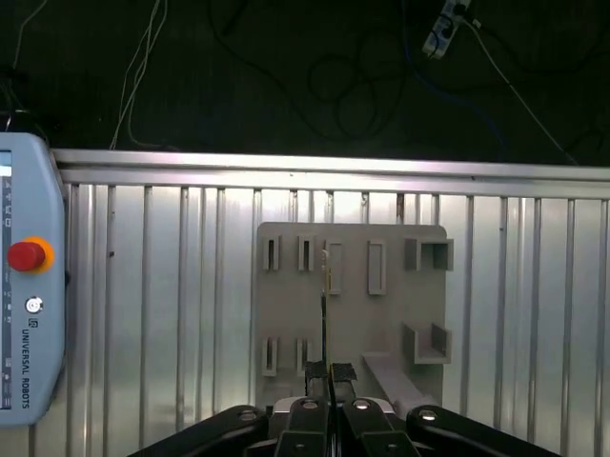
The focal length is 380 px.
Q1. What's the camera's distance to point (41,374)?
A1. The camera is 37.5 cm from point (41,374).

Q2. Distance of point (589,130) from the lens?
A2. Roughly 128.8 cm.

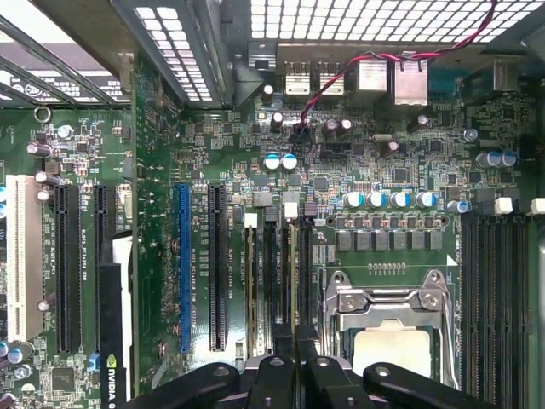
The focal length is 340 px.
Q3. What's the camera's distance to point (489,167)?
A3. The camera is 19.2 cm from point (489,167).

Q4. Distance of point (232,318) from the lens?
A4. Roughly 18.9 cm.

